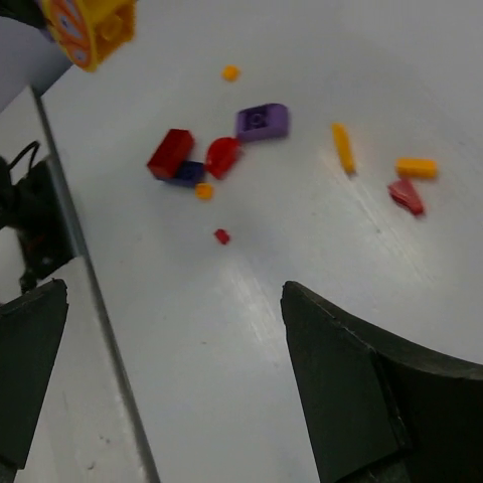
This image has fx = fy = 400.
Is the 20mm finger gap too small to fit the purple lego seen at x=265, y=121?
yes
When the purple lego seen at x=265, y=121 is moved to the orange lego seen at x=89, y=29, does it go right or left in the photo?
left
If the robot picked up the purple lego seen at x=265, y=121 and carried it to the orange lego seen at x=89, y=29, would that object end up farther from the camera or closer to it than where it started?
closer
